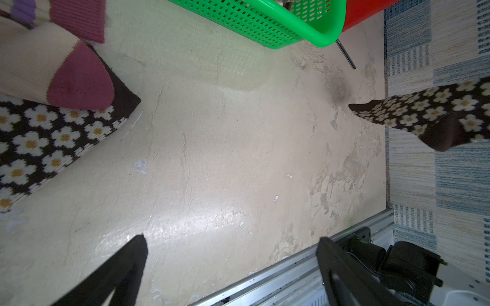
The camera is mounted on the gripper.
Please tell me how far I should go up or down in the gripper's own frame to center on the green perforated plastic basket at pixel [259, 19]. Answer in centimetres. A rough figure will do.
13 centimetres up.
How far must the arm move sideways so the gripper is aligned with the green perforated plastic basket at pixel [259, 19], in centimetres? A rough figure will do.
3 centimetres right.
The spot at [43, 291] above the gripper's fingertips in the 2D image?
No.
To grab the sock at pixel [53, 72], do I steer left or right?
Left.
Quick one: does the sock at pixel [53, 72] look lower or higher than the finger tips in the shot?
Higher.
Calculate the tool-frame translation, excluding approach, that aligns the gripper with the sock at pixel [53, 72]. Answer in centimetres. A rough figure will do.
15 centimetres left, 8 centimetres up.
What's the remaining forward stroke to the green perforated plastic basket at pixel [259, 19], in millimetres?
202 millimetres.
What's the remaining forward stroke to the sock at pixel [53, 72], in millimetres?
92 millimetres.
